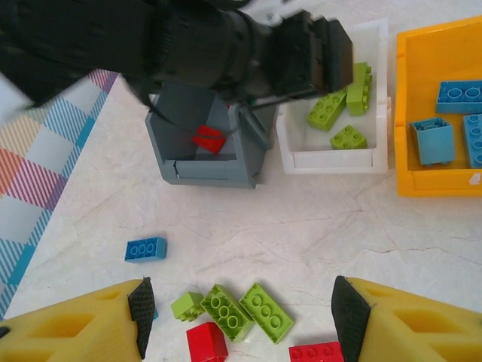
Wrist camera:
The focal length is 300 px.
Looking from the camera, where would a wedge on the blue brick @ (149, 249) stop it from drifting sideways into the lime brick @ (349, 139), right or left?

right

Could the gripper sweep through the whole left half of the photo and hit the blue brick @ (149, 249)?

yes

